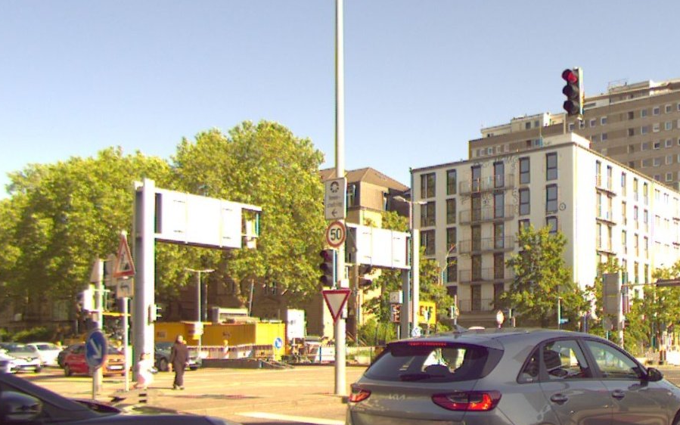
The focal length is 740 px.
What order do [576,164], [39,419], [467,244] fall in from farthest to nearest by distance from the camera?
[467,244] → [576,164] → [39,419]

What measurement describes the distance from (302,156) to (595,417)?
68684mm

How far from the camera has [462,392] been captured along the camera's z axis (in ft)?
17.7

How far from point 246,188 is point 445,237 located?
19334 millimetres

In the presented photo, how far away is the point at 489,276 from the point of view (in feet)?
225

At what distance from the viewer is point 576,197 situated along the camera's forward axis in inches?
2536

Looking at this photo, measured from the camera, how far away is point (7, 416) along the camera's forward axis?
302 cm

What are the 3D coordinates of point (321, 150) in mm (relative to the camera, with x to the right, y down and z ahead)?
(-1532, -5438, 72193)

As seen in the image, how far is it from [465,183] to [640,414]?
66.1 m

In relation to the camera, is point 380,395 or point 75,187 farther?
point 75,187

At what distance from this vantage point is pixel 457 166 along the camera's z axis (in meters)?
72.9

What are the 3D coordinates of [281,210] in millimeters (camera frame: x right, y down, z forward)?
(-4851, -63, 66230)

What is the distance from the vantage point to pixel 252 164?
66056 mm

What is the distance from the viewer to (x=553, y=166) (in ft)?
213

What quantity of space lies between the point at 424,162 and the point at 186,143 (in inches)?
882

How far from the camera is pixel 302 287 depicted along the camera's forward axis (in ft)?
224

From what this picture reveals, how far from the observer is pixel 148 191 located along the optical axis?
97.3 ft

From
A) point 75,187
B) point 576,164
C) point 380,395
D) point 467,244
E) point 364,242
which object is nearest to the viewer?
point 380,395

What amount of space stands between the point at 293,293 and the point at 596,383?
72.1 metres

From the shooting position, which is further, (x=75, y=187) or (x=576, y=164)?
(x=75, y=187)

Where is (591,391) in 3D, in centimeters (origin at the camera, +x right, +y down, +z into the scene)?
(211, 144, 597)

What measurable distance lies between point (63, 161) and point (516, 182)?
158ft

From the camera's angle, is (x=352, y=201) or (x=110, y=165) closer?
(x=352, y=201)
